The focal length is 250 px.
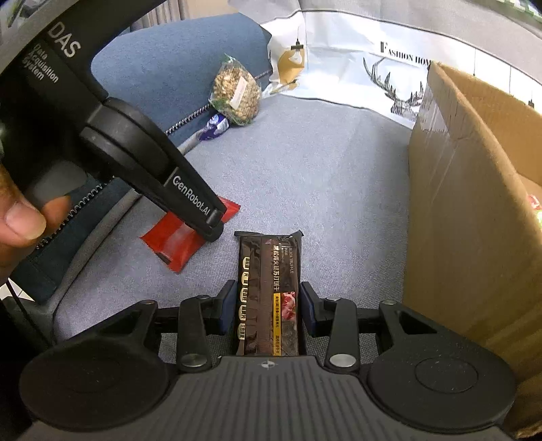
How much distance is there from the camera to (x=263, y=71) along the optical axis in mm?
429

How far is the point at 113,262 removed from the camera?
197mm

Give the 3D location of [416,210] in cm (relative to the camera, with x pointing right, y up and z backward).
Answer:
(12.7, 1.4, -19.0)

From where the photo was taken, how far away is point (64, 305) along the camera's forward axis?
0.165 m

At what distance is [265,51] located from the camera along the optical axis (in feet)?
1.320

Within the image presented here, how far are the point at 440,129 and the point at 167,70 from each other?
0.284 meters

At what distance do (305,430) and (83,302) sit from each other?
21.4 cm

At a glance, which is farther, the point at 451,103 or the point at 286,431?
the point at 451,103

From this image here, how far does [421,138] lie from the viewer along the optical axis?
0.219m

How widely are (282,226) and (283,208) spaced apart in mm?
21

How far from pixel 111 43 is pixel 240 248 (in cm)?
28.2

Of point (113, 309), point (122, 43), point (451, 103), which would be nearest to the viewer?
point (451, 103)

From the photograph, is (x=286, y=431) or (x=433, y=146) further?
(x=433, y=146)

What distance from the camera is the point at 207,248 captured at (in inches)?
8.01

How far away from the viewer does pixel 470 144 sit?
0.310ft

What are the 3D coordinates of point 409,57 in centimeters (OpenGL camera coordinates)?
(29.2, 35.1, -37.4)

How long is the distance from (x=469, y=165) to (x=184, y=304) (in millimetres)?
146

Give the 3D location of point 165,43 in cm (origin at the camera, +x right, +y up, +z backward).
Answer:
(-12.6, 22.3, -23.0)

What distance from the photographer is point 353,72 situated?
433 millimetres

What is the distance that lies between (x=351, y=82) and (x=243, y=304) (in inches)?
19.71

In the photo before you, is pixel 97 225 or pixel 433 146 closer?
pixel 433 146

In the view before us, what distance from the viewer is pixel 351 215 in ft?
0.720

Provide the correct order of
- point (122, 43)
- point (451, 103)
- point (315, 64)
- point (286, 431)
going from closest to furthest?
point (286, 431)
point (451, 103)
point (122, 43)
point (315, 64)
